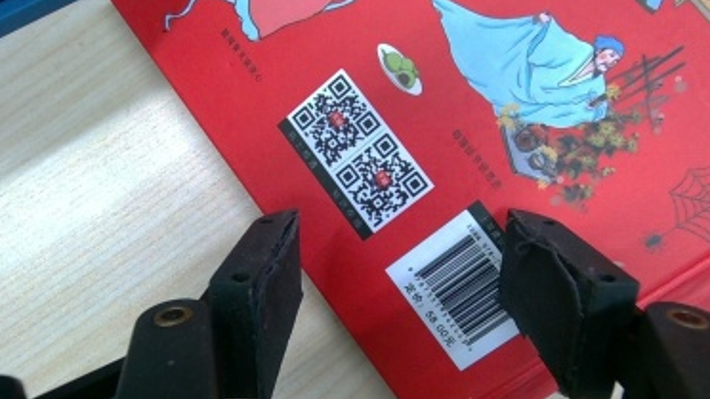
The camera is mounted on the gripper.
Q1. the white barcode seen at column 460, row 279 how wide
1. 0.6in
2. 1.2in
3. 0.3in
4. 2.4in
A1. 2.

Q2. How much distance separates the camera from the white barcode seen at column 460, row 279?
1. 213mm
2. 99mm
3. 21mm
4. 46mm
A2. 2.

